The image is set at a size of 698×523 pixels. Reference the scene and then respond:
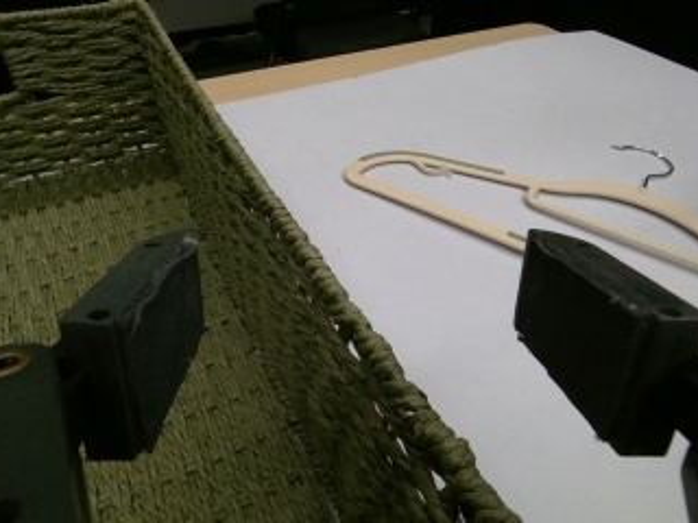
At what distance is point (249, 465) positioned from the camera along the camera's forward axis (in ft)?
0.691

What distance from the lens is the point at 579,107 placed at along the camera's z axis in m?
0.498

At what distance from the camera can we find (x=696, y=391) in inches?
2.85

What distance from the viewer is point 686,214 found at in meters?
0.377

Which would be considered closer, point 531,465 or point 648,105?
point 531,465

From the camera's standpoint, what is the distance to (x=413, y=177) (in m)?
0.390

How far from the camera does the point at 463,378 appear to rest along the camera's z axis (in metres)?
0.261

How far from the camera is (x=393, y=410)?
0.120 m

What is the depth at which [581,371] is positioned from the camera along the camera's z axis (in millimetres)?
88

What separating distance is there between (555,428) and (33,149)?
0.381m

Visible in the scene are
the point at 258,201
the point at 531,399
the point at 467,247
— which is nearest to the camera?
the point at 258,201

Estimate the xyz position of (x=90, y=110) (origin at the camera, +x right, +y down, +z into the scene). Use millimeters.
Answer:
(-186, -109, 333)

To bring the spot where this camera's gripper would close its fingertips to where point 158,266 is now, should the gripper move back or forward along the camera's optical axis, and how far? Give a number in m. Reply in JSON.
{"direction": "back", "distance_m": 0.022}

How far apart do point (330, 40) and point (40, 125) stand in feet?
3.055

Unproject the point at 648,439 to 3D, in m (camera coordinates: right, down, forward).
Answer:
(0.049, 0.029, 0.079)

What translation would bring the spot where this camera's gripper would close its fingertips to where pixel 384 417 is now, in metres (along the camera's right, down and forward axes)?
(0.009, 0.046, 0.018)

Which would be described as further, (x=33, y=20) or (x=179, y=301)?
(x=33, y=20)

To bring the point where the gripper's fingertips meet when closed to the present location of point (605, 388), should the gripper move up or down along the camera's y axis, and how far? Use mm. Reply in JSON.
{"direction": "down", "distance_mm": 26}

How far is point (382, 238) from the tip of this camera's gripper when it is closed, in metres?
0.230

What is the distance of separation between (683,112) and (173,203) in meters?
0.522

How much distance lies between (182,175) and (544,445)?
28.1cm

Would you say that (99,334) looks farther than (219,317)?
No

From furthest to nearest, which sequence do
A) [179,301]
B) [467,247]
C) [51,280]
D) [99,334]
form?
[467,247] → [51,280] → [179,301] → [99,334]

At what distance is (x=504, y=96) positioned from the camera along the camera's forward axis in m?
0.503

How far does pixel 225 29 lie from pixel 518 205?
2.002 meters

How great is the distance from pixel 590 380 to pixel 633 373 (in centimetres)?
1.1

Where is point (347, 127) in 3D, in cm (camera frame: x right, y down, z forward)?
(-0.1, -12.5, 44.1)
